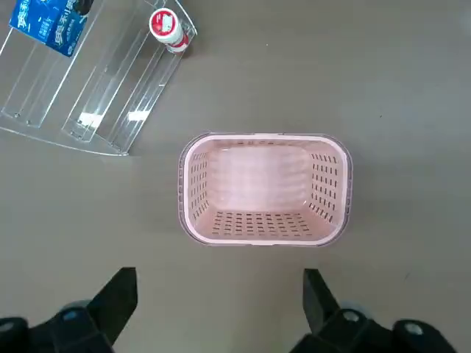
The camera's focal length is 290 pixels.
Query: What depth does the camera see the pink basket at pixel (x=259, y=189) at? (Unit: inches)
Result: 26.3 inches or so.
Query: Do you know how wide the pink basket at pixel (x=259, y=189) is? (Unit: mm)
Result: About 197 millimeters, judging by the image.
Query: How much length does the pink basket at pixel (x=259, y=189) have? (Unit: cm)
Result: Around 29.9 centimeters long.
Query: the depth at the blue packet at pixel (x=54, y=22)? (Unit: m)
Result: About 0.381 meters.
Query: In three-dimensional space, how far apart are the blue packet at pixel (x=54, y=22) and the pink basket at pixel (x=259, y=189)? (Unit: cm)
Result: Roughly 47.4 centimeters in a straight line.
